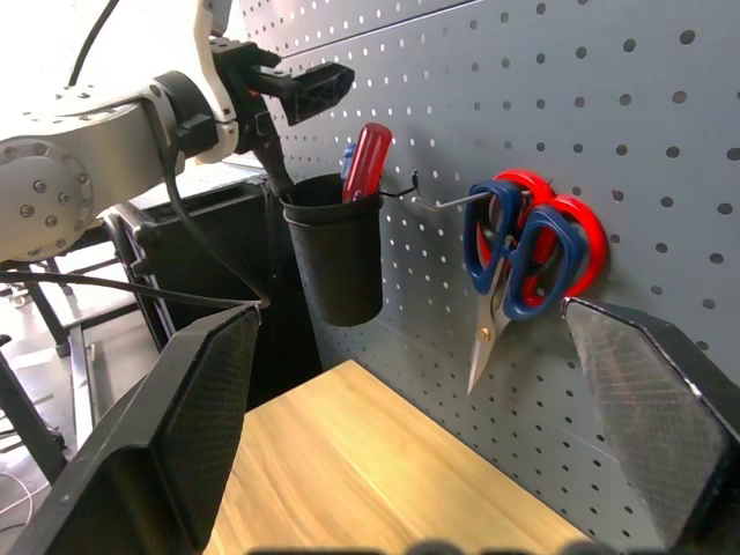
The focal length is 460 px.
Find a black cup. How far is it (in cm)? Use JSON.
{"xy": [335, 236], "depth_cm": 35.2}
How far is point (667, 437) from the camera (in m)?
0.07
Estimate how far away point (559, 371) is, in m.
0.32
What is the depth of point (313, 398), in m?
0.59
